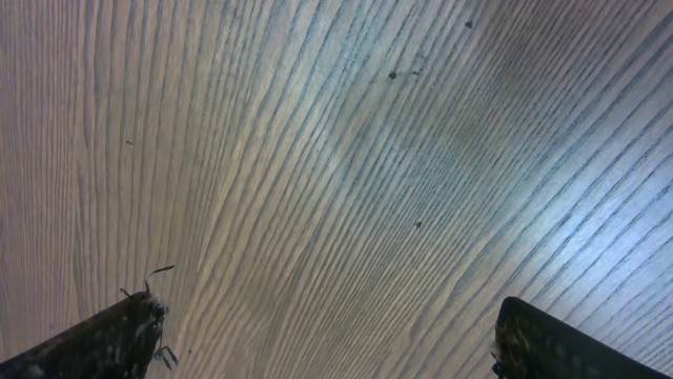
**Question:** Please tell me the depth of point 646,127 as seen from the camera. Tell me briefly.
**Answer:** It's roughly 16.0 centimeters from the lens.

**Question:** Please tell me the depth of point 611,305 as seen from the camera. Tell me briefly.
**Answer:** It's roughly 19.8 centimeters from the lens.

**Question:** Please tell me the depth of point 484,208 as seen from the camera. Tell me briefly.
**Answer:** It's roughly 19.6 centimeters from the lens.

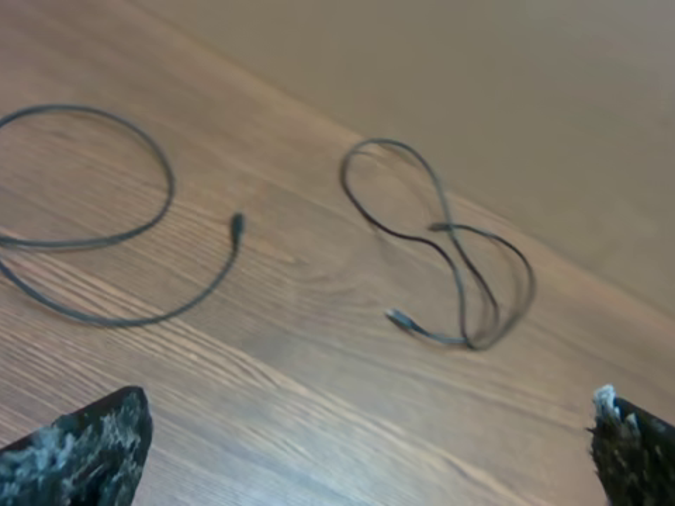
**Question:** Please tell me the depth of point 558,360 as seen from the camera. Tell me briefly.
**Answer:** It's roughly 54.2 centimeters from the lens.

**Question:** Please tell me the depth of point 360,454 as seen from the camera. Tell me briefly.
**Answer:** It's roughly 39.7 centimeters from the lens.

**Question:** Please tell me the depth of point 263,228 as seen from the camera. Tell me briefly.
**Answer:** It's roughly 50.3 centimeters from the lens.

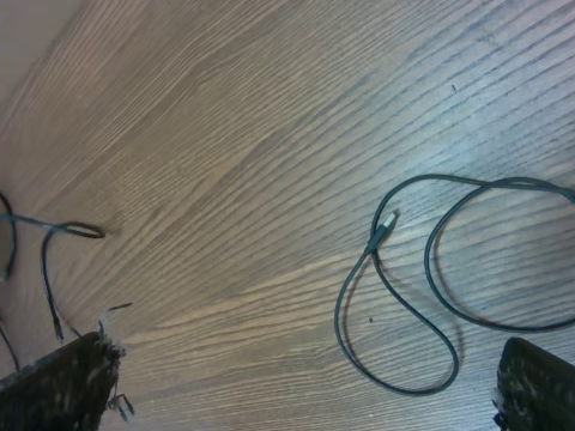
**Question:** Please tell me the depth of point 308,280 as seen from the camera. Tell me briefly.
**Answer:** It's roughly 34.9 centimeters from the lens.

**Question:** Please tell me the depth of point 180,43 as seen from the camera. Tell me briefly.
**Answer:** It's roughly 39.3 centimeters from the lens.

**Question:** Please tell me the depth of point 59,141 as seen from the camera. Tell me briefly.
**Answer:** It's roughly 51.9 centimeters from the lens.

